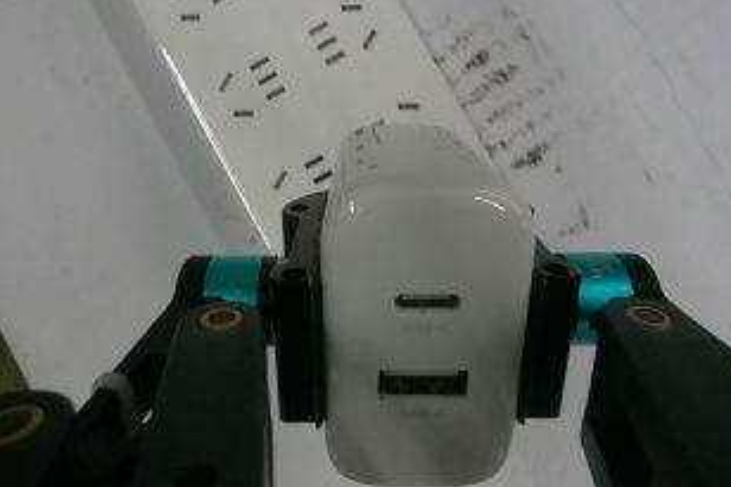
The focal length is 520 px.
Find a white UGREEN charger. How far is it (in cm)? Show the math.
Location: (428, 233)
Edge pixels: (323, 305), (525, 305)
Size in the image = 525 - 323 = 202 px
Physical size: about 3.0 cm
Distance from the camera = focal length * physical size / size in the image = 520 * 3.0 / 202 = 7.7 cm
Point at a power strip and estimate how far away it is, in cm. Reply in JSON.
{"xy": [274, 15], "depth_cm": 19.1}
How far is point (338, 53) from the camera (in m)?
0.189
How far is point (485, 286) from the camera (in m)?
0.074
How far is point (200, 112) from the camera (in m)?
0.193
